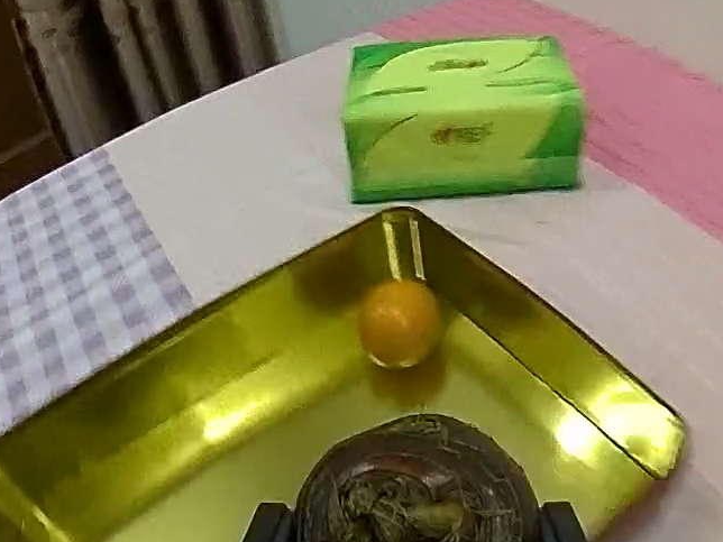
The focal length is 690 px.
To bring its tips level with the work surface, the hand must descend 12.0 cm.
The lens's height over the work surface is 24.1 cm.
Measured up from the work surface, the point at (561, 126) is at 4.3 cm.
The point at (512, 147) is 3.2 cm above the work surface.
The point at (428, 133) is 4.4 cm above the work surface.
